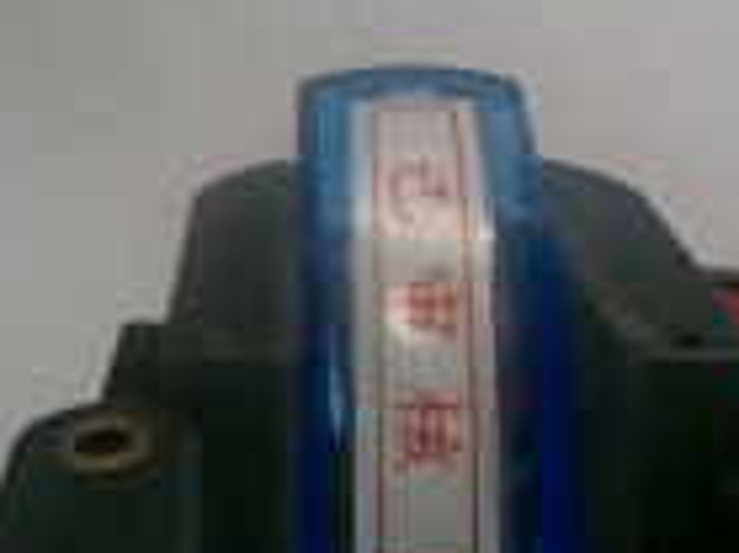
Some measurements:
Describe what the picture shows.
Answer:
A blue translucent object with a white label bearing red Chinese characters sits between dark gripper parts above a pale surface.
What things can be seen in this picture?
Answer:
A labelled blue translucent object, dark gripper parts, a pale surface
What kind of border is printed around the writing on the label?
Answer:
The writing is framed by a thin red line.
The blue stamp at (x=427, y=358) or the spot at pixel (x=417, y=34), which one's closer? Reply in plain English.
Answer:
It looks like the blue stamp at (x=427, y=358) is nearer.
